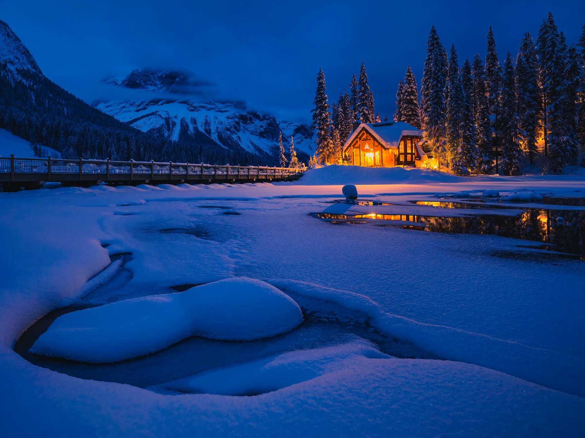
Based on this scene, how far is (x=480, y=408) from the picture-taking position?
5.39 ft

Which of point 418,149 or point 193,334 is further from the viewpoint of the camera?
point 418,149

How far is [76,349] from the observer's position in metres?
2.48

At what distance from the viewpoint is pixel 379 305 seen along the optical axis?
3.29 m

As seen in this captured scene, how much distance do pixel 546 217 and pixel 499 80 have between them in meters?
51.3

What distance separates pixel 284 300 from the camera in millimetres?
3179

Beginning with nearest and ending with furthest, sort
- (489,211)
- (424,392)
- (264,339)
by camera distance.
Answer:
(424,392) < (264,339) < (489,211)

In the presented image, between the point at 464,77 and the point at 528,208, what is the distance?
1742 inches

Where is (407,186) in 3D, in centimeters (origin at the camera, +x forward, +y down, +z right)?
(2630, -276, 944)

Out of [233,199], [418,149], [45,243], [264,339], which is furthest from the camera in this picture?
[418,149]

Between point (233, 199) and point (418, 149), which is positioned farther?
point (418, 149)

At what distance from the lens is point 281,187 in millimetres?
27838

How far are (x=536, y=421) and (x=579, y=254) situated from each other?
4.95 m

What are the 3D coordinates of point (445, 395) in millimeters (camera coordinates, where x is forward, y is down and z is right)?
(1753, 954, 819)

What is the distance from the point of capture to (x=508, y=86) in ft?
129

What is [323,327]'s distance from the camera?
2.91 metres

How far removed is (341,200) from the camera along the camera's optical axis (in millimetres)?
15734

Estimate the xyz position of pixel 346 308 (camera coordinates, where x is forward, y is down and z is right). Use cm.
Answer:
(330, 93, 55)

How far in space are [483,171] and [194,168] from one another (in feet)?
124

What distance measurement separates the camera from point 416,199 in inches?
630

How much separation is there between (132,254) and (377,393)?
4865mm

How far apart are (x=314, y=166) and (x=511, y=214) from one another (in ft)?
162

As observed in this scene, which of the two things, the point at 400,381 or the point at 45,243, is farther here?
the point at 45,243
